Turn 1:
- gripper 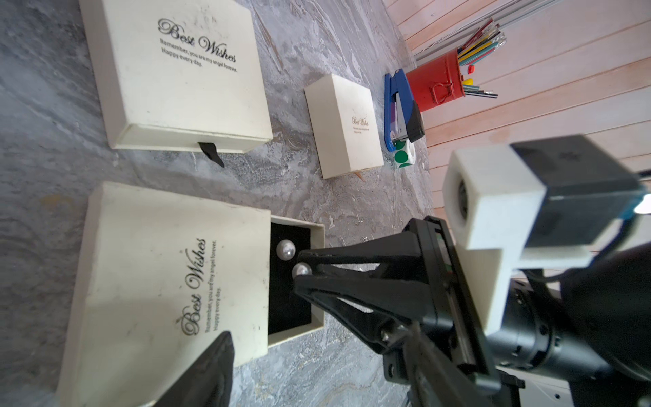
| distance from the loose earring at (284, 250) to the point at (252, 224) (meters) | 0.034 |
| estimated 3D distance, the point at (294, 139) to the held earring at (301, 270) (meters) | 0.121 |
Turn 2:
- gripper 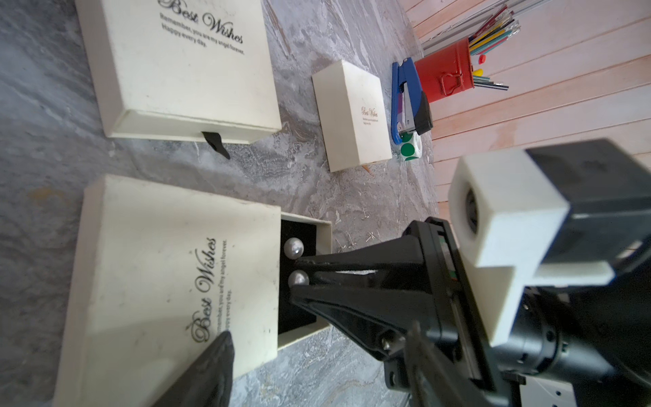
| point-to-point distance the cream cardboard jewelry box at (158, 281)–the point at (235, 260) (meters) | 0.031 |
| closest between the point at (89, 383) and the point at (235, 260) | point at (89, 383) |
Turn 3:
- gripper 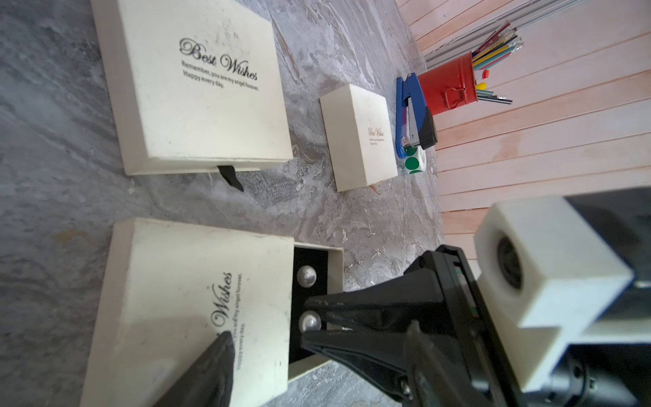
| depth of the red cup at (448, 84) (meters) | 0.457 |
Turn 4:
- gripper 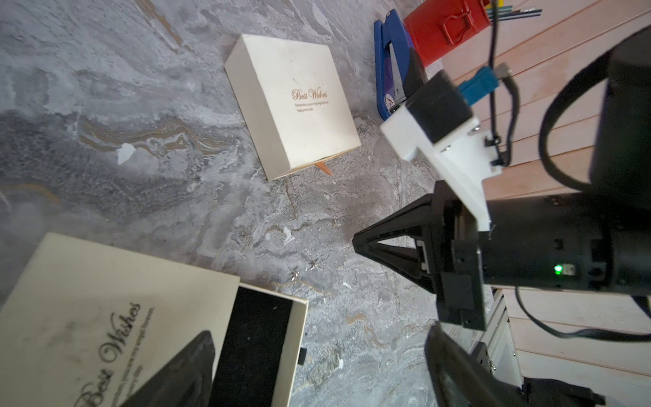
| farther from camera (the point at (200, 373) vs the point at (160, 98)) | point at (160, 98) |
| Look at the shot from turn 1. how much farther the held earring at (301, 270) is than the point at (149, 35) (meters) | 0.051 |
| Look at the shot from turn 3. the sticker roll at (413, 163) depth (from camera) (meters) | 0.413 |
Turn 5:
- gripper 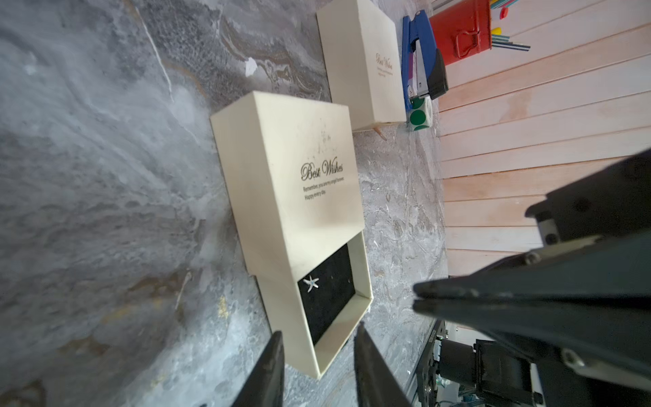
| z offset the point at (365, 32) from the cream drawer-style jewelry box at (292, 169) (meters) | 0.069 |
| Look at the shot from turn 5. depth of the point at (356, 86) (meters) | 0.180 |
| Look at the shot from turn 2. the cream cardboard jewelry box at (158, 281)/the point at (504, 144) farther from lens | point at (504, 144) |
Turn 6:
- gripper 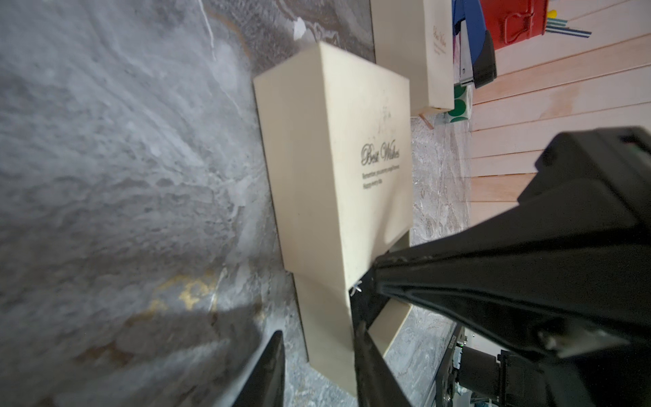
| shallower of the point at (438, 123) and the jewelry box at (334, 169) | jewelry box at (334, 169) |
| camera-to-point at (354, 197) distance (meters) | 0.086 |
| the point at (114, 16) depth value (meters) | 0.060 |
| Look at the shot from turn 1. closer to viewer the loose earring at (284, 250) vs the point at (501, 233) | point at (501, 233) |
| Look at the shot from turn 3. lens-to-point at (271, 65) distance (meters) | 0.135 |
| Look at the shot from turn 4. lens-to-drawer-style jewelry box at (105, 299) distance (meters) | 0.092 |
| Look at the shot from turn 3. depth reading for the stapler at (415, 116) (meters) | 0.392 |
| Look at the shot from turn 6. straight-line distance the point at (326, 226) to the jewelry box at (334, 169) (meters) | 0.020 |
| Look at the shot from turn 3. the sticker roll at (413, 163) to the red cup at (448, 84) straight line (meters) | 0.185 |
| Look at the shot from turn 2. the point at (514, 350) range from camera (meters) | 0.124 |
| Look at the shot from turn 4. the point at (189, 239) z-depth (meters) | 0.145 |
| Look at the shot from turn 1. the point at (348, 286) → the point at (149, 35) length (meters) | 0.151 |
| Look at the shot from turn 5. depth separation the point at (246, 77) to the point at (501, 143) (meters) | 0.467 |
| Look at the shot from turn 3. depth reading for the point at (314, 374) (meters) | 0.189 |
